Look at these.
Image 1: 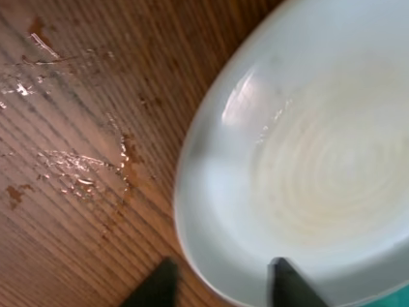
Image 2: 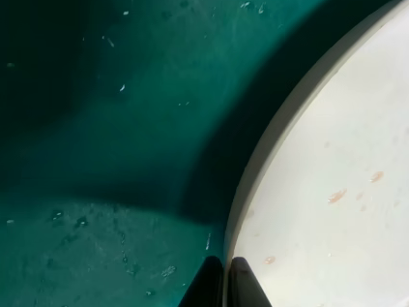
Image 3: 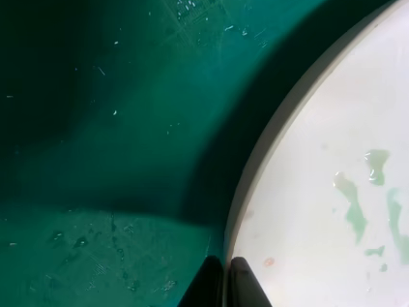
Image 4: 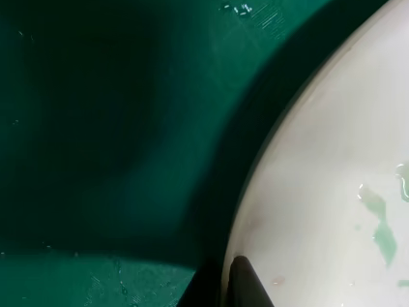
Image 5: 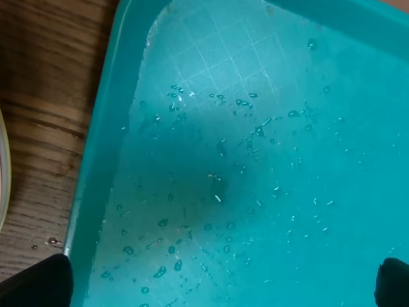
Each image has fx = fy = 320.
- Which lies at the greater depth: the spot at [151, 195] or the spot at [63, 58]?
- The spot at [151, 195] is further.
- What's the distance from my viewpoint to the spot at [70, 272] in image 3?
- Its depth is about 10.1cm.
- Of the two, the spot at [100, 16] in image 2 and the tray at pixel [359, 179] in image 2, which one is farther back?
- The tray at pixel [359, 179] in image 2 is deeper.
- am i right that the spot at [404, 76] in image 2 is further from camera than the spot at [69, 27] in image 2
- Yes
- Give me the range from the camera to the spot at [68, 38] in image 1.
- Estimated at 13.0cm.
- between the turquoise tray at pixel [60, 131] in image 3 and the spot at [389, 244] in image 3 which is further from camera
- Farther: the spot at [389, 244] in image 3
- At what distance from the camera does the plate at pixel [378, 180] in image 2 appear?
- 11.8cm, roughly.
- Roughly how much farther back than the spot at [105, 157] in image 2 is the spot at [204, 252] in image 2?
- Roughly 2.3cm.
